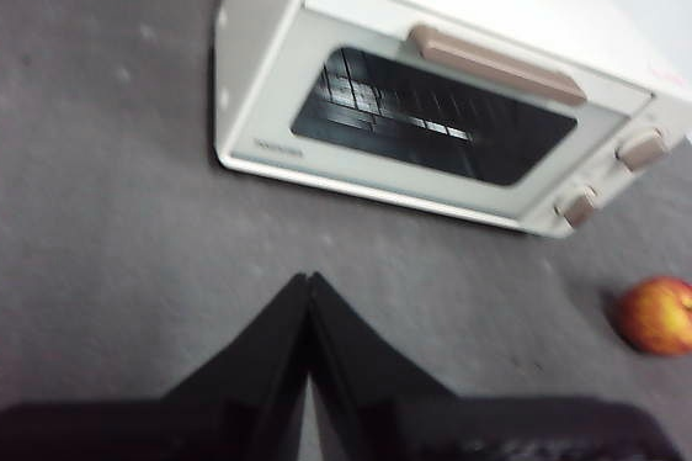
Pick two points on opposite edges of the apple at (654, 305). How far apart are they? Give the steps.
Physical span ≈ 7.0 cm
Edge pixels: (654, 276), (654, 353)
Span in pixels = 353 - 276 = 77 px
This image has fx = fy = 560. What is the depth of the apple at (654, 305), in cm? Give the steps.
Distance = focal length × physical span / span in pixels = 560 × 7.0 / 77 = 50.9 cm
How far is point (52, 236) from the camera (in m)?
0.363
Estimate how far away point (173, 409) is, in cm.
5.7
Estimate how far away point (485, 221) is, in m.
0.532
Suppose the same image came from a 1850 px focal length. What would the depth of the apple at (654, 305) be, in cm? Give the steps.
Distance = focal length × physical span / span in pixels = 1850 × 7.0 / 77 = 168.2 cm
